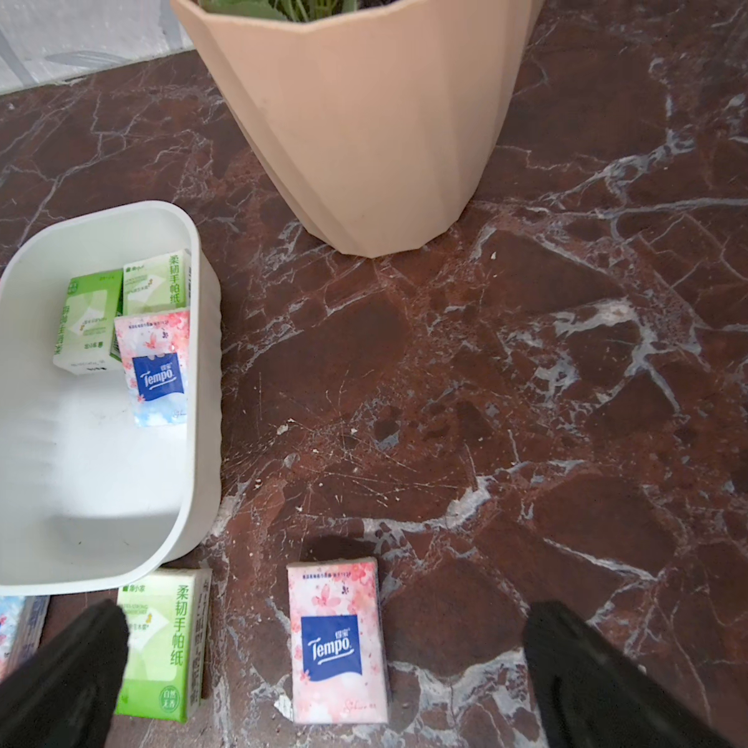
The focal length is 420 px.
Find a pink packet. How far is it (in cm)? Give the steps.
Pixel: (339, 640)
Edges: (290, 644), (382, 640)
Apparent size = sqrt((382 - 290)**2 + (644 - 640)**2) = 92 px
Real size ~ 5.2 cm
Distance = focal length * real size / apparent size = 420 * 5.2 / 92 = 23.7 cm
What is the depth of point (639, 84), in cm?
33.0
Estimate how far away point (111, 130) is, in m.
0.444
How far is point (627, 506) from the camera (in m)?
0.249
